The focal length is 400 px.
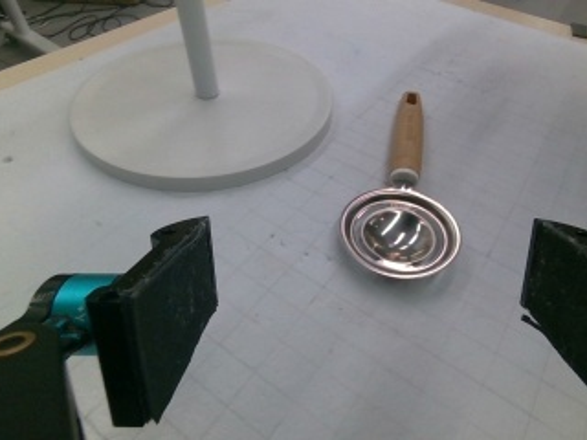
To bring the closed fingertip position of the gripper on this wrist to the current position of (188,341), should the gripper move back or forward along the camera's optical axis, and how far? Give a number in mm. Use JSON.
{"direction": "back", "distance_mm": 24}

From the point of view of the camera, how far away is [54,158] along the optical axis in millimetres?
302

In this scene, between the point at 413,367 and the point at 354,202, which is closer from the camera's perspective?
the point at 413,367

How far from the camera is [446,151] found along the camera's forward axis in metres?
0.308

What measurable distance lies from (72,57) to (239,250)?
29.8cm

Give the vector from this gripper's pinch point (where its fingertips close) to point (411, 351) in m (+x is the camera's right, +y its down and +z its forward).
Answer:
(0.041, 0.061, 0.089)

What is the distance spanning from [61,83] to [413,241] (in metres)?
0.336

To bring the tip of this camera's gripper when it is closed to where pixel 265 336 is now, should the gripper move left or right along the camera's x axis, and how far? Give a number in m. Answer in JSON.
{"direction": "left", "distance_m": 0.034}

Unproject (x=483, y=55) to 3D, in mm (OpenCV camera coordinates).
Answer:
(209, -181, 419)

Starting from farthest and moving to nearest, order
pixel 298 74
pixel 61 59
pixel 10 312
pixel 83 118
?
pixel 61 59, pixel 298 74, pixel 83 118, pixel 10 312

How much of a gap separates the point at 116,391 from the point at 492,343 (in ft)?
0.630

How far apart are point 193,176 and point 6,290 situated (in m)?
0.119

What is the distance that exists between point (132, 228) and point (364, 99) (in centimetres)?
22.3

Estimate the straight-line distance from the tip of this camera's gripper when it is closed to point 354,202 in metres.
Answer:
0.145

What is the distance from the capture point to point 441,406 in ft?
0.598

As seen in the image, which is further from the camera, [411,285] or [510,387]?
[411,285]

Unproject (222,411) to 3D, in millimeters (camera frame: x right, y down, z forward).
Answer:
(-32, 87, 184)

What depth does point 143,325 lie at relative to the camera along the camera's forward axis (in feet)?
0.234

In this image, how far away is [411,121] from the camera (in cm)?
30.4

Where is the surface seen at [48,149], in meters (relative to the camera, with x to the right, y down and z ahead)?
(-0.179, -0.052, 0.309)

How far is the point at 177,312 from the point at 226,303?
0.140 m

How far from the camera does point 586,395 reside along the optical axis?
18.3 centimetres

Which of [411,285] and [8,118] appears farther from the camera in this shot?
[8,118]

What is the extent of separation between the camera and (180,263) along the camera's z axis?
0.283 ft

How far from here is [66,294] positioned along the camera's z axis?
0.080 meters

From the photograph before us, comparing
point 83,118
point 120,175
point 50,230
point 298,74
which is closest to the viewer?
point 50,230

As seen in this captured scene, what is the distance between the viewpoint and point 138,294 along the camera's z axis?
7.0 cm
